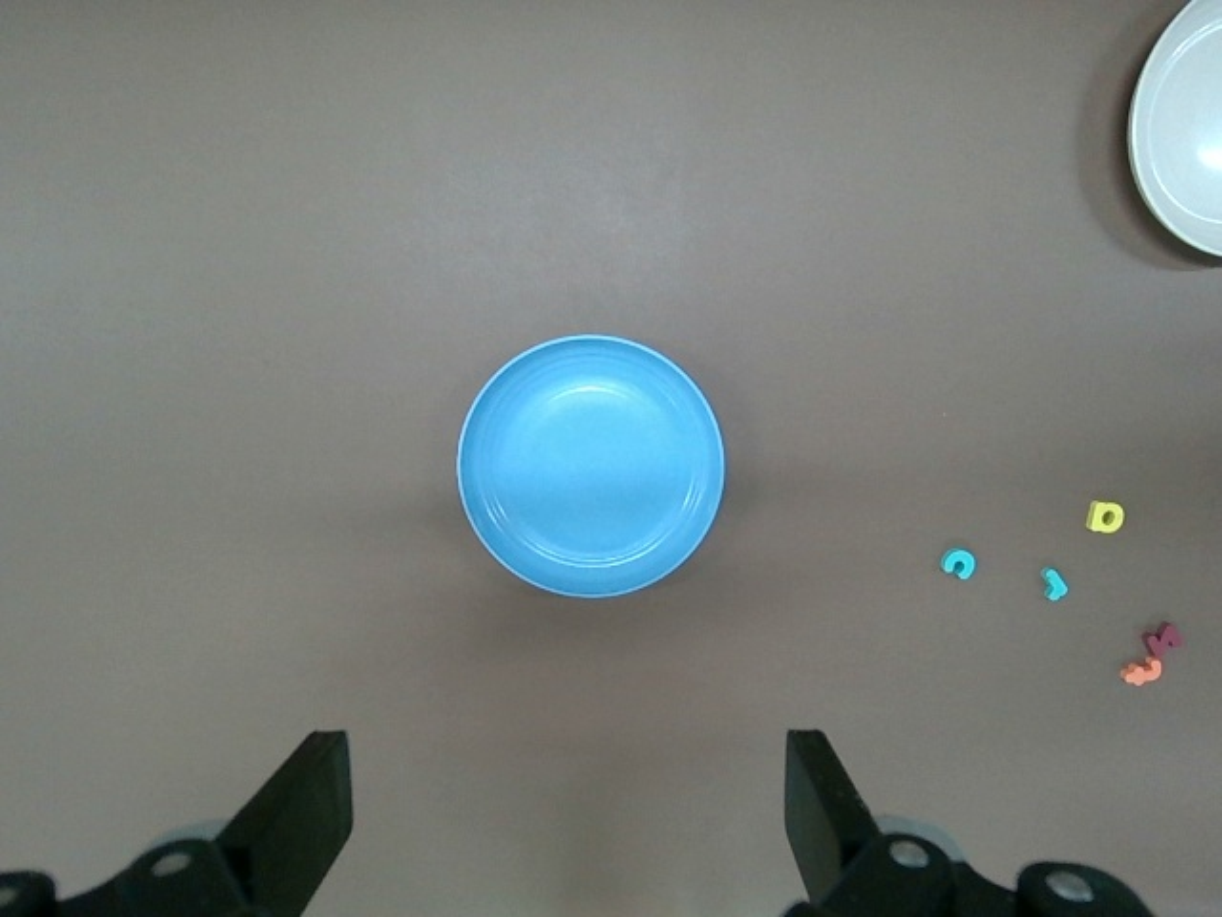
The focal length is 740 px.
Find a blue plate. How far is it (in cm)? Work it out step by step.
Position in the image: (592, 457)
Edge pixels: (459, 467), (724, 467)
Size in the image = 724 - 459 = 265 px
Physical size ≈ 19.7 cm
Depth = focal length × physical size / size in the image = 740 × 19.7 / 265 = 55.0 cm
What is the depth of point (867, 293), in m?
0.555
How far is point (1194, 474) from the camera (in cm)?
58.6
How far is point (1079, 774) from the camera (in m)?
0.630
